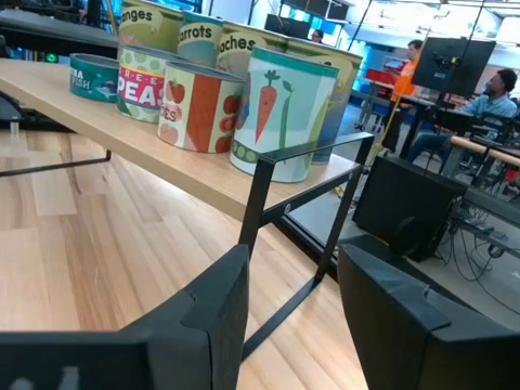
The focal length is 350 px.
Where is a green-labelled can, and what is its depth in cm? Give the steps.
Pixel: (151, 21)
Opposite edges: (121, 21), (179, 30)
Size in the image = √((179 - 121)² + (30 - 21)²) = 59 px
Actual size ≈ 6.1 cm
Depth = focal length × actual size / size in the image = 350 × 6.1 / 59 = 36.2 cm
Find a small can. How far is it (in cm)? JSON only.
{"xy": [200, 30], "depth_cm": 32.8}
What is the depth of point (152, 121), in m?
0.308
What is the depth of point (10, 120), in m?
0.606
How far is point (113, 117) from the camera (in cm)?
29.1
